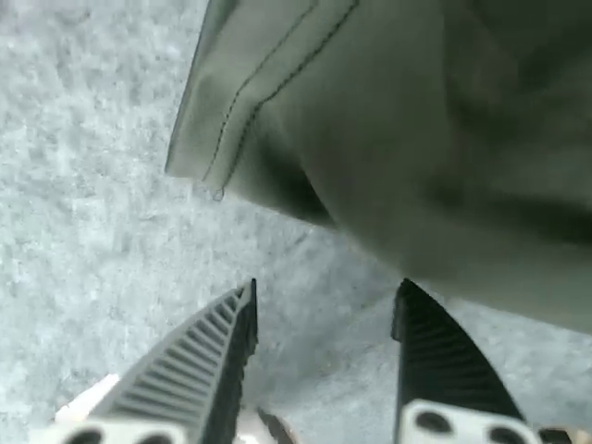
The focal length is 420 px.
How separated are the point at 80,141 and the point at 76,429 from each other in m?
0.100

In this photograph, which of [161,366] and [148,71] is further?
[148,71]

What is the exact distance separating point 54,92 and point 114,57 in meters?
0.026

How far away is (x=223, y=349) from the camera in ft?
0.317

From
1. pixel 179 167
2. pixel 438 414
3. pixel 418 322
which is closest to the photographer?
pixel 438 414

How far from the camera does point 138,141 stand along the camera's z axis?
141 millimetres

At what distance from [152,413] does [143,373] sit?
1.1 centimetres

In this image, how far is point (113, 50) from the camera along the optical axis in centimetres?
12.2

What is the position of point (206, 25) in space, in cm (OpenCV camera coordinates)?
(-2.1, -5.2, 11.3)

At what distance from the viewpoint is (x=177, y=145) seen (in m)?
0.139

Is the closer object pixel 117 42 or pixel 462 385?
pixel 462 385

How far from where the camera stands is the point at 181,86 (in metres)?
0.126

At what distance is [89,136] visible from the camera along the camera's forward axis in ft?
0.465

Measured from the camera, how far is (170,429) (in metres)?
0.075

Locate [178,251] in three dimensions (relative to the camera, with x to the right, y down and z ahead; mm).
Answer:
(-44, 13, 173)

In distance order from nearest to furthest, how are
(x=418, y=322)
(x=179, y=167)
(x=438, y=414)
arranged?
(x=438, y=414)
(x=418, y=322)
(x=179, y=167)

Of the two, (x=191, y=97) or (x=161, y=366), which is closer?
(x=161, y=366)

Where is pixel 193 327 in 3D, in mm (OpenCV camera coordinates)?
(-23, 26, 102)

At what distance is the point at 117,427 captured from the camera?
7.4 cm

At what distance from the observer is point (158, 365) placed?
9.0 centimetres

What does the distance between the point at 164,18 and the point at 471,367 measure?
0.115 meters

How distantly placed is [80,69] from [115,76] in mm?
10

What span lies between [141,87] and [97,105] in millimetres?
17
